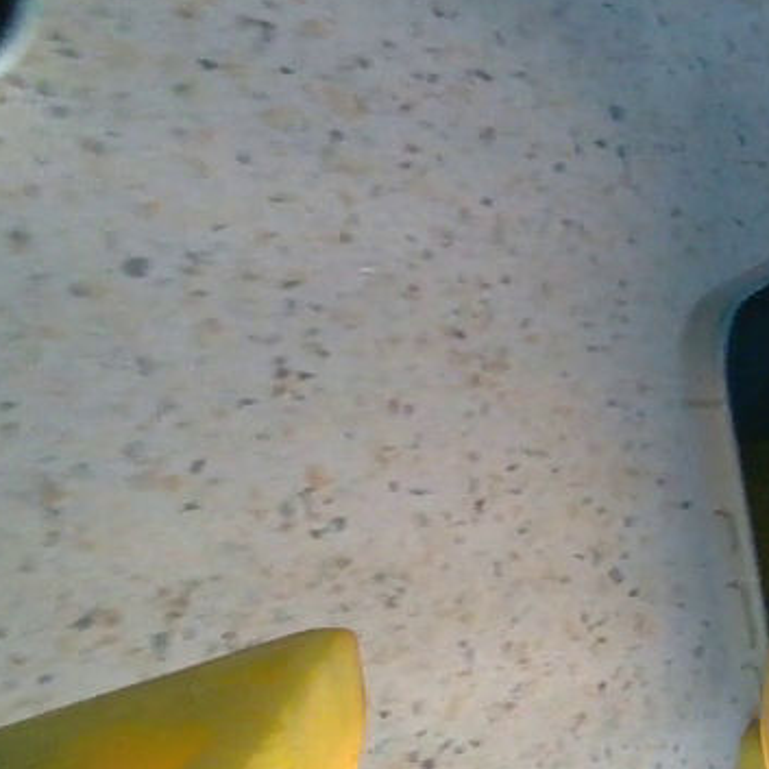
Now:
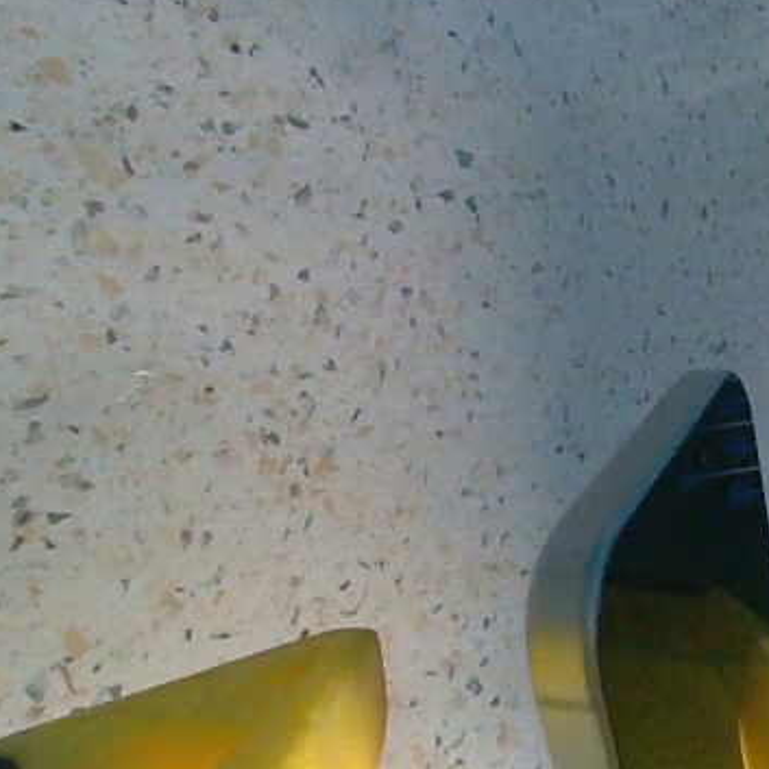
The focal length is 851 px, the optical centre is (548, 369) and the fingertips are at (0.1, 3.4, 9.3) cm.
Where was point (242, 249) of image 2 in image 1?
[441, 176]
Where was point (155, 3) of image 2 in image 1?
out of view
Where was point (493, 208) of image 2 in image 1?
[639, 156]
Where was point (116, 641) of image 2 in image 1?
[341, 482]
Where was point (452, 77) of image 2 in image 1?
[606, 42]
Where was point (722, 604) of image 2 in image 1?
out of view
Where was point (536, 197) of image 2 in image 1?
[677, 150]
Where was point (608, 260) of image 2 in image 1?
[739, 211]
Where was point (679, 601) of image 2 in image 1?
out of view
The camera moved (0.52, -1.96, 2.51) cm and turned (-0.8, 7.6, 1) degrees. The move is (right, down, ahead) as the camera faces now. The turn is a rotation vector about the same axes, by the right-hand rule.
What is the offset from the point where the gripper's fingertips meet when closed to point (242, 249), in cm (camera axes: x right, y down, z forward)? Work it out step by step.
Same point in image 1: (441, 176)
Lens distortion: small
Without the rotation = (441, 176) rotated by (0.8, -7.6, -1) degrees = (320, 161)
Disparity in y = 161 − 249 = -88 px
Pixels from centre = 161 − 369 = -208 px
Depth = (focal length × move down − pixels from centre × move ahead) ÷ disparity = (851 × (-1.96) − (-208) × 2.51) ÷ (-88) = (-1667.96 − (-522.08)) ÷ (-88) = -1145.88 ÷ (-88) = 13.0 cm
Right of the camera = (x − centre x) × depth ÷ focal length = (242 − 548) × 13.0 ÷ 851 = -4.7 cm
Down from the camera = (y − centre y) × depth ÷ focal length = (249 − 369) × 13.0 ÷ 851 = -1.8 cm
From the fingertips = (right, down, depth) − fingertips = (-4.7, -1.8, 13.0) − (0.1, 3.4, 9.3) = (-4.8, -5.2, 3.7) cm
Is that point where the fingertips would close? no
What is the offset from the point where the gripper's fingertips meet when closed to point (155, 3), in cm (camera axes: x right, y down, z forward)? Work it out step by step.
Same point in image 1: out of view, so can't triangulate
Estimated depth ≈ 12.0 cm
Right of the camera = (x − centre x) × depth ÷ focal length = (155 − 548) × 12.0 ÷ 851 = -5.5 cm
Down from the camera = (y − centre y) × depth ÷ focal length = (3 − 369) × 12.0 ÷ 851 = -5.2 cm
From the fingertips = (right, down, depth) − fingertips = (-5.5, -5.2, 12.0) − (0.1, 3.4, 9.3) = (-5.6, -8.6, 2.7) cm
Is that point where the fingertips would close? no
